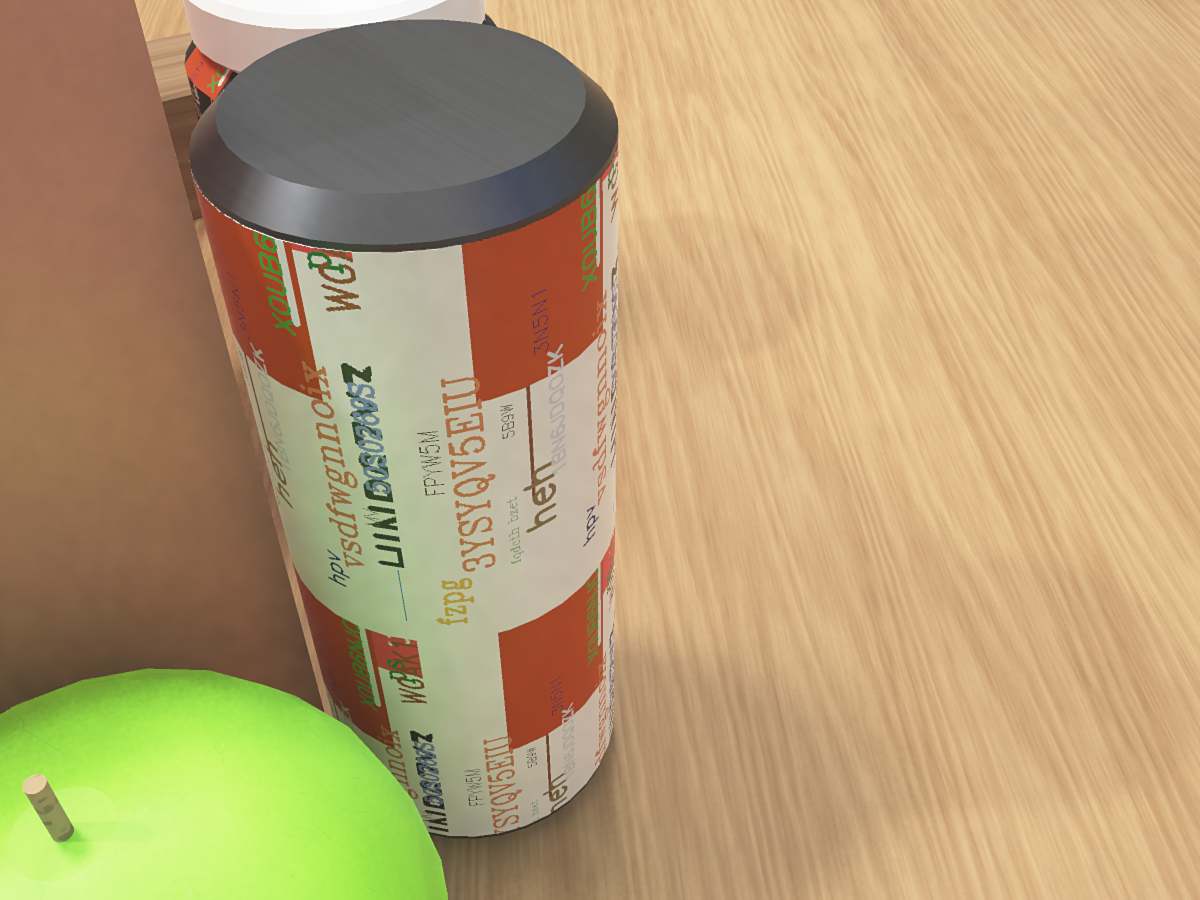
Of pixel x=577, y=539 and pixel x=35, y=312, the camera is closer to pixel x=35, y=312.
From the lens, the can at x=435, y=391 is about 14.8 centimetres away.
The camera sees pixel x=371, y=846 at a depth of 15.4 centimetres.
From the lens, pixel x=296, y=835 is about 14.7 centimetres away.
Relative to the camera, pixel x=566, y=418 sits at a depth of 16.2 centimetres.
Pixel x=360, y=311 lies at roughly 13.9 centimetres from the camera.
